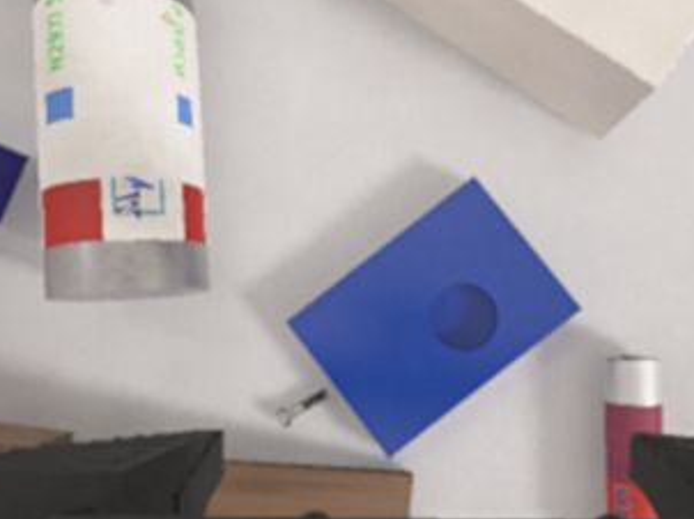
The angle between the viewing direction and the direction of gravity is 7°.
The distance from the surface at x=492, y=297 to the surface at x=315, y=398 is 7 cm.
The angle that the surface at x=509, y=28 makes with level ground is 90°.
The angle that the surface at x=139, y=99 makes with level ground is 34°.
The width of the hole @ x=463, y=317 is 2 cm.
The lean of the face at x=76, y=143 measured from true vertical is 82°.
